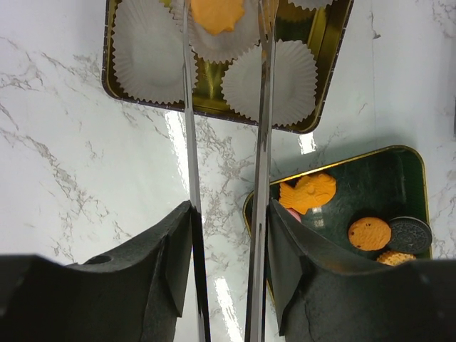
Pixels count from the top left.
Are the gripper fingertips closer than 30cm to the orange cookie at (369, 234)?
Yes.
